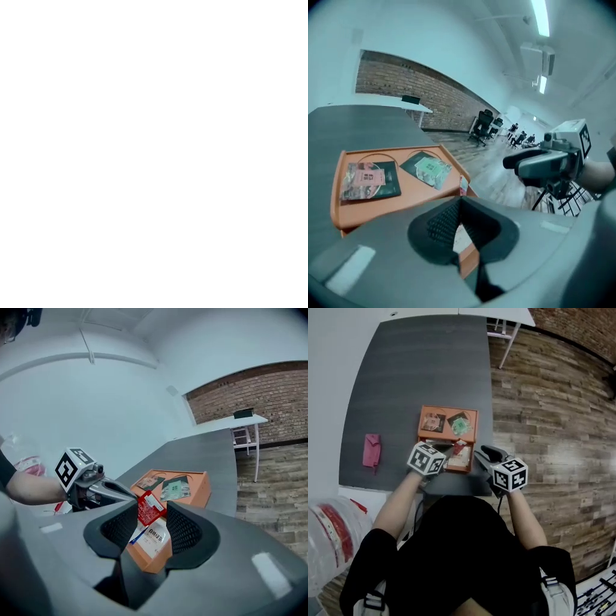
Q: Is the small red packet at pixel column 147, row 505 nearer the camera than the surface at column 226, row 472, or is it the reverse?
A: the small red packet at pixel column 147, row 505
Q: What depth does the camera see the surface at column 208, row 384 at? A rough figure will do. Don't use digits.
A: one hundred eleven centimetres
Q: From the camera's point of view, is the surface at column 155, row 507 or the surface at column 197, row 416 farther away?
A: the surface at column 197, row 416
Q: Tell me if the surface at column 85, row 479 is nearer to the camera than 7.5 centimetres. True or false?
A: false
Q: In terms of distance to the camera, which is greater: the white packet at pixel column 154, row 540 or the surface at column 176, row 378?
A: the surface at column 176, row 378
Q: Find the distance between the white packet at pixel column 154, row 540 and the surface at column 197, row 416. A rough figure will do. Don't use digits.
A: one hundred ninety-five centimetres
Q: what is distance of the surface at column 101, row 505 to the camera
A rough figure will do. Don't use digits.
A: sixteen centimetres
Q: Distance between the surface at column 176, row 378 and the small red packet at pixel column 147, row 505 please
A rough figure will do. Don't use digits.
A: one hundred ninety-nine centimetres
